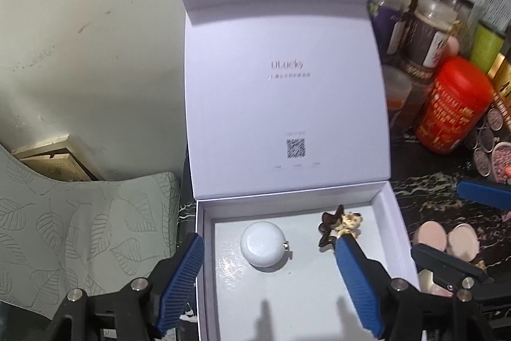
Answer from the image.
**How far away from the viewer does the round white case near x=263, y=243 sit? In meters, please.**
0.245 meters

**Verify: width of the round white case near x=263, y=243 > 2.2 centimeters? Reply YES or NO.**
YES

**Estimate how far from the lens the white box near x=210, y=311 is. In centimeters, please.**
22.3 centimeters

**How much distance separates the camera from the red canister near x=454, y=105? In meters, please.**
0.266 meters

